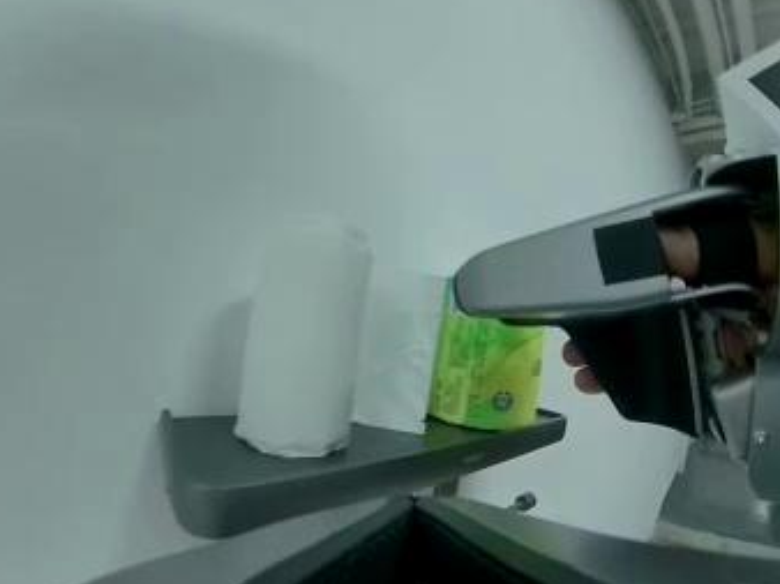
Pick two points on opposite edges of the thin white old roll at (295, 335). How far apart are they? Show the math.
Physical span ≈ 5.0 cm
Edge pixels: (250, 330), (359, 344)
Span in the image = √((359 - 250)² + (344 - 330)²) = 110 px
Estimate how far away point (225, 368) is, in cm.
18.3
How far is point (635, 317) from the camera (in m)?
0.156
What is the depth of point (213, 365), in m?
0.178
